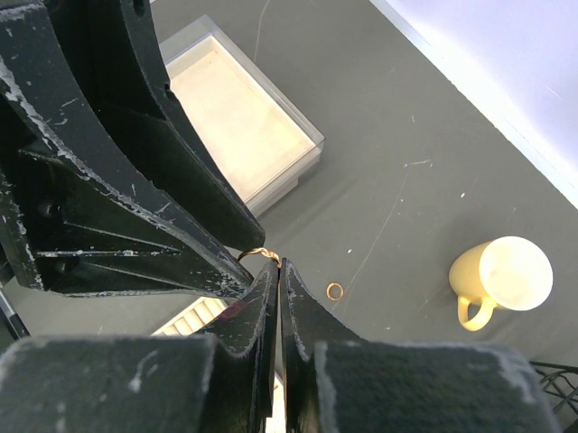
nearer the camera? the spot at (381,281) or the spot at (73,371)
spot at (73,371)

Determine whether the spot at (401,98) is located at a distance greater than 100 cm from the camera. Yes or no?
No

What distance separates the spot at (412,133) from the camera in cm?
53.2

